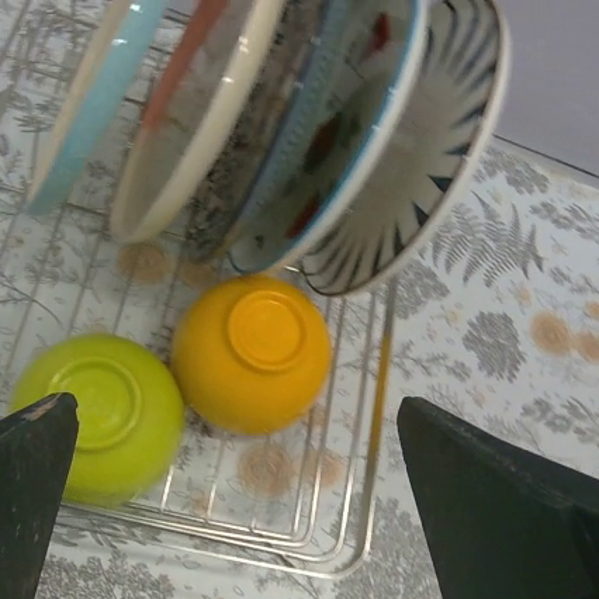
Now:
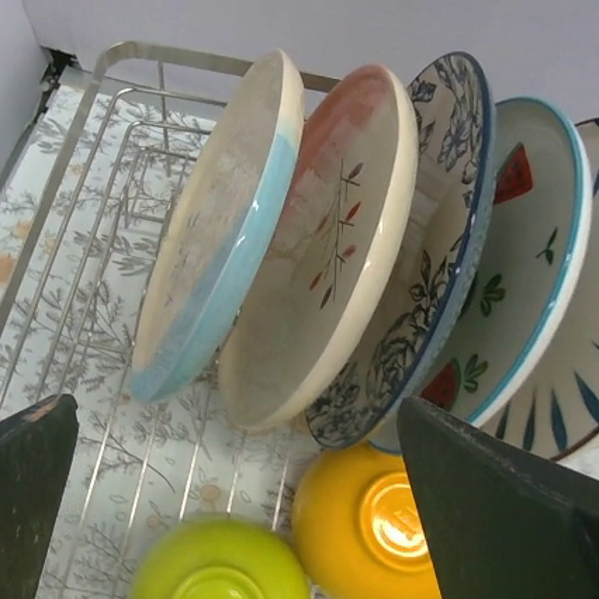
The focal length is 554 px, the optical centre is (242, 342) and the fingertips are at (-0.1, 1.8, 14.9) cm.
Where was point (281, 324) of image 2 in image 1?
[161, 157]
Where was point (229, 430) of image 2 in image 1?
[117, 277]
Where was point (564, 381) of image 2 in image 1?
[405, 210]
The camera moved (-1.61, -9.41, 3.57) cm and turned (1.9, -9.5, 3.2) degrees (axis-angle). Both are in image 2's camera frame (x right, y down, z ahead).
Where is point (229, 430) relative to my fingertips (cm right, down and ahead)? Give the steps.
Same point in image 1: (117, 277)
Lens distortion: small
Corrected for the turn = (117, 277) rotated by (-1.9, 9.5, -3.2) degrees = (208, 301)
Shift in y = 301 - 430 = -129 px
Pixels from centre = 301 - 342 = -41 px
Depth = (focal length × move down - pixels from centre × move ahead) / shift = (554 × (-9.41) - (-41) × 3.57) / (-129) = (-5213.14 - (-146.37)) / (-129) = -5066.77 / (-129) = 39.3 cm
Right of the camera = (x - centre x) × depth / focal length = (229 - 242) × 39.3 / 554 = -0.9 cm
Down from the camera = (y - centre y) × depth / focal length = (430 - 342) × 39.3 / 554 = 6.2 cm
From the fingertips = (right, down, depth) - fingertips = (-0.9, 6.2, 39.3) - (-0.1, 1.8, 14.9) = (-0.8, 4.4, 24.4) cm
Would the fingertips close on that exact spot? no
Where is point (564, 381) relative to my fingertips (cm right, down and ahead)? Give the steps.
Same point in image 1: (405, 210)
Lens distortion: small
Corrected for the turn = (405, 210) rotated by (-1.9, 9.5, -3.2) degrees = (501, 209)
Shift in y = 209 - 381 = -172 px
Pixels from centre = 209 - 342 = -133 px
Depth = (focal length × move down - pixels from centre × move ahead) / shift = (554 × (-9.41) - (-133) × 3.57) / (-172) = (-5213.14 - (-474.81)) / (-172) = -4738.33 / (-172) = 27.5 cm
Right of the camera ≈ 16.2 cm
Down from the camera ≈ 2.0 cm
From the fingertips = (right, down, depth) - fingertips = (16.2, 2.0, 27.5) - (-0.1, 1.8, 14.9) = (16.3, 0.2, 12.6) cm
Would the fingertips close on that exact spot? no
